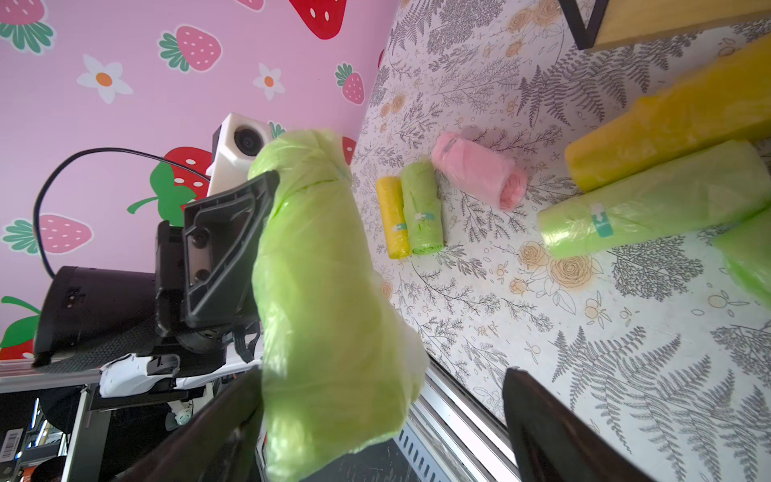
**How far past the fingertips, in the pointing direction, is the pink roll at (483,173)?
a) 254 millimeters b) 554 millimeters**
a) 254 millimeters

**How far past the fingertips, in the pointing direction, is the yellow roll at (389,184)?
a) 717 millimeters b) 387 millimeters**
b) 387 millimeters

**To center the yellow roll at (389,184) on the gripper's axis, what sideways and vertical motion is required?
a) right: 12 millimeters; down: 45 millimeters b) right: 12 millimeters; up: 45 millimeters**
a) right: 12 millimeters; down: 45 millimeters

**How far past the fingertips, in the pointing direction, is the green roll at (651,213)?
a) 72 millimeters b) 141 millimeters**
b) 141 millimeters

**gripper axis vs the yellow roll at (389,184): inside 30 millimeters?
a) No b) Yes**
a) No

